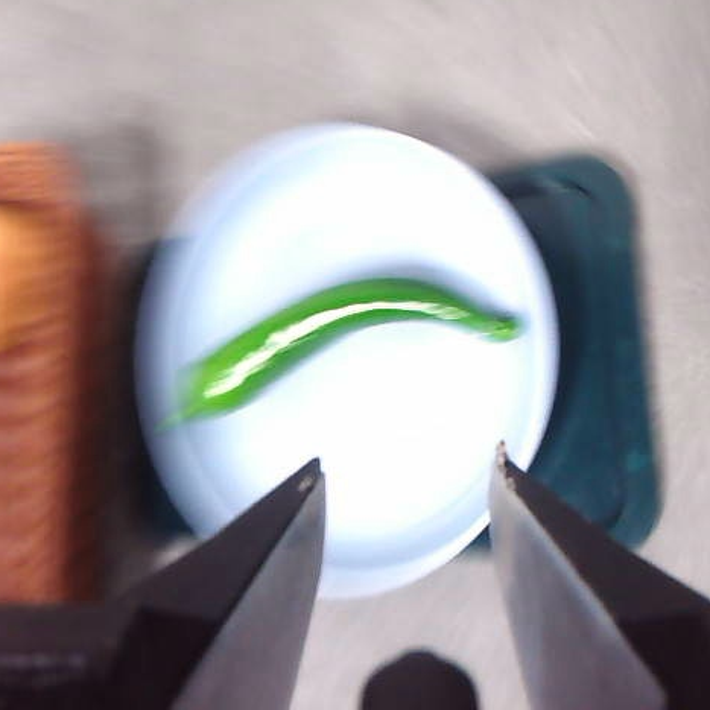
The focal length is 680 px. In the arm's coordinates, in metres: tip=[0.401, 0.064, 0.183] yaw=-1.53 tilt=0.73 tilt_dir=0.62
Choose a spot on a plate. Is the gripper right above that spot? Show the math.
Plate: pixel (405, 406)
Spot straight below the gripper: (576, 488)
Error right in the picture ≈ -0.072 m
Error up in the picture ≈ 0.034 m
Picture right, in the arm's axes = (cos(yaw), sin(yaw)) = (cos(-1.53), sin(-1.53)) = (0.041, -0.999)
Picture up, in the arm's axes = (-sin(yaw), cos(yaw)) = (0.999, 0.041)
Move = error right · picture right + error up · picture up = -0.072 · (0.041, -0.999) + 0.034 · (0.999, 0.041) = (0.031, 0.073) m
Target = tip + move = (0.401, 0.064) + (0.031, 0.073) = (0.432, 0.137) m
Length of the move = √(0.031² + 0.073²) = 0.079 m
Lined up (within 0.02 m)? 0.079 ≥ 0.02, so no
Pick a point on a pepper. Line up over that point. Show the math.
Pepper: pixel (230, 376)
Spot straight below the gripper: (576, 488)
Error right in the picture ≈ -0.143 m
Error up in the picture ≈ 0.047 m
Picture right, in the arm's axes = (cos(yaw), sin(yaw)) = (cos(-1.53), sin(-1.53)) = (0.041, -0.999)
Picture up, in the arm's axes = (-sin(yaw), cos(yaw)) = (0.999, 0.041)
Move = error right · picture right + error up · picture up = -0.143 · (0.041, -0.999) + 0.047 · (0.999, 0.041) = (0.041, 0.145) m
Target = tip + move = (0.401, 0.064) + (0.041, 0.145) = (0.442, 0.209) m
Length of the move = √(0.041² + 0.145²) = 0.151 m
Lined up before moving (within 0.02 m)? 0.151 ≥ 0.02, so no
